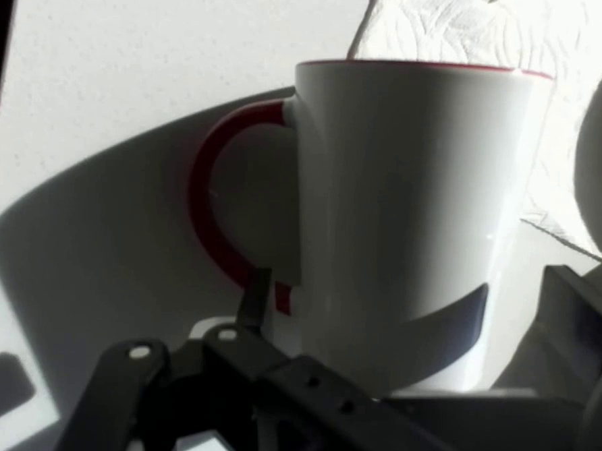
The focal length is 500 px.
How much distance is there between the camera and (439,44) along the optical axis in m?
0.229

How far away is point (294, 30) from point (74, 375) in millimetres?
167

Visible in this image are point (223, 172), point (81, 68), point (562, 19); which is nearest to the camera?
point (81, 68)

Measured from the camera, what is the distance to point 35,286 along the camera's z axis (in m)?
0.191

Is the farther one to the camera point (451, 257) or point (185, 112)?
point (185, 112)

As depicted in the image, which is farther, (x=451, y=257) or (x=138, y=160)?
(x=138, y=160)

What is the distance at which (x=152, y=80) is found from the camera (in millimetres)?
192

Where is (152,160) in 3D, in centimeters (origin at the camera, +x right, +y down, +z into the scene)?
(-5.8, -2.6, 19.7)

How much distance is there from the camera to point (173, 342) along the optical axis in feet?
0.699

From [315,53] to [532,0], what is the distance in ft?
0.391

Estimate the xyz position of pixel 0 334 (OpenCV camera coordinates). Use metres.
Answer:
(-0.113, 0.041, 0.189)

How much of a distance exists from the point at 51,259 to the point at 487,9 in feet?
0.728

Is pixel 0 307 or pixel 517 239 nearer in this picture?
pixel 0 307

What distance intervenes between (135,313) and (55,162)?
0.067m

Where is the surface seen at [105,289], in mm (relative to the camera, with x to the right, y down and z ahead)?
(-78, 26, 200)

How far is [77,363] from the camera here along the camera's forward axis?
0.201m

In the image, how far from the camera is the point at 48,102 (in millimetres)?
181

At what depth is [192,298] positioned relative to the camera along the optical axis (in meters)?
0.212

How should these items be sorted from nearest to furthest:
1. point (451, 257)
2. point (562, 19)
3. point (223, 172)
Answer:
1. point (451, 257)
2. point (223, 172)
3. point (562, 19)

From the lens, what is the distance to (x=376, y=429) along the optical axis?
7.8 cm

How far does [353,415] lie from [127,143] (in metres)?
0.148

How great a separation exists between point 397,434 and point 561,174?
9.48 inches

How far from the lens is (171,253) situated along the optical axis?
20.6 centimetres
